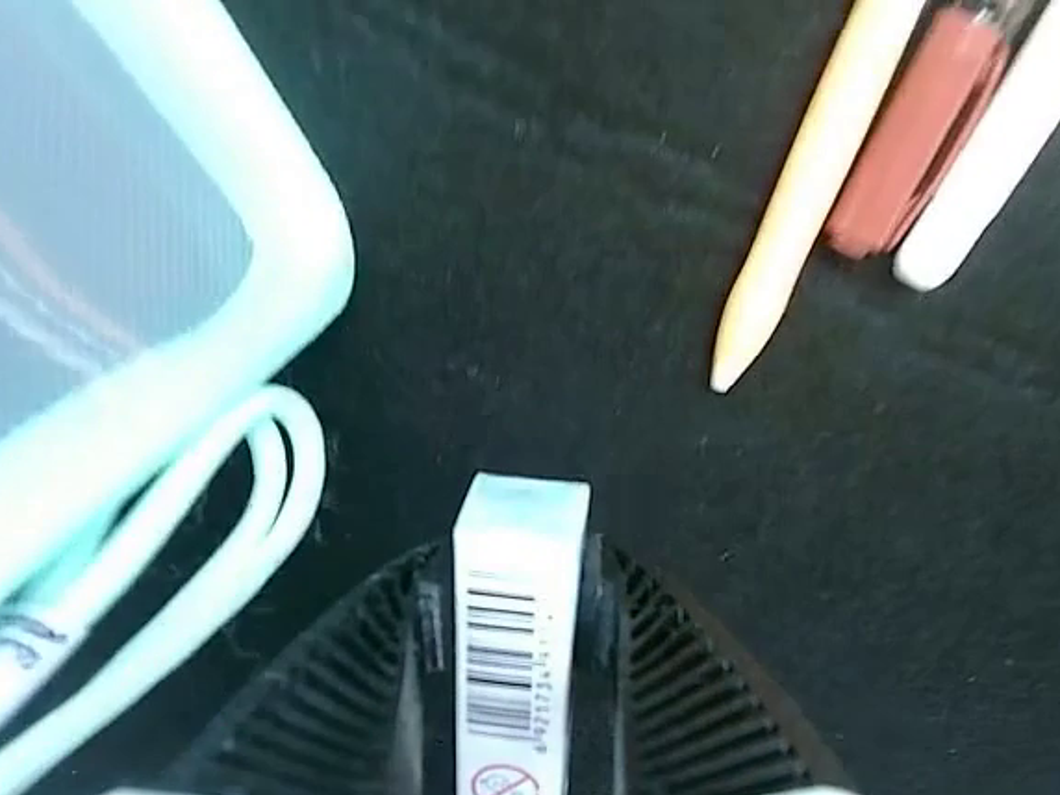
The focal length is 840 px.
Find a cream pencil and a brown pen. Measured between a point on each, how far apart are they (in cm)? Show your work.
Cream pencil: at (807, 186), depth ≈ 16.6 cm
Brown pen: at (918, 121), depth ≈ 16.3 cm
Gap across the image ≈ 2.3 cm
Depth gap = 16.6 - 16.3 = 0.3 cm
Distance = √(gap across the image² + depth gap²) = √(2.3² + 0.3²) = 2.3 cm
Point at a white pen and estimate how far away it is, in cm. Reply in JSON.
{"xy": [1001, 156], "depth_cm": 16.4}
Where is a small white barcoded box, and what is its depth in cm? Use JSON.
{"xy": [514, 695], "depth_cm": 13.8}
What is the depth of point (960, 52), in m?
0.158
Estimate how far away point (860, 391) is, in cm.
18.9
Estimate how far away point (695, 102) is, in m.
0.167
